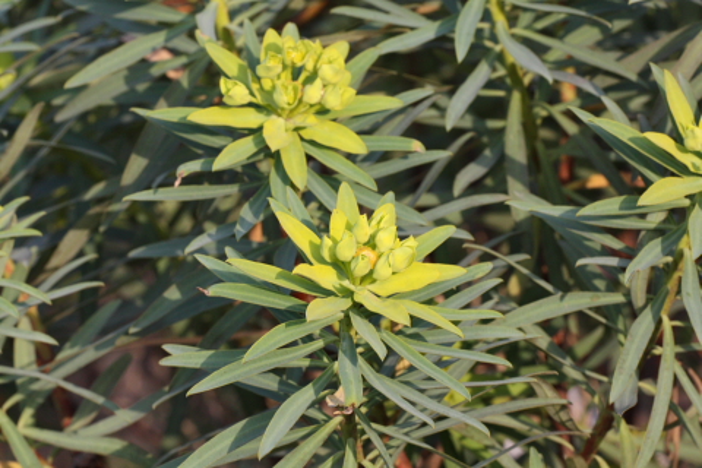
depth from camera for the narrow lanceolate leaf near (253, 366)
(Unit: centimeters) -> 39.8 centimeters or so.
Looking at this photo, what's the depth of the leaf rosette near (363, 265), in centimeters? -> Looks like 38.0 centimeters.
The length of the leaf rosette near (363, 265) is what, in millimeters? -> It comes to about 77 millimeters.
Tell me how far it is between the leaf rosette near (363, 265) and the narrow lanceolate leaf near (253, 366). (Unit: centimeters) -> Looks like 5.4 centimeters.
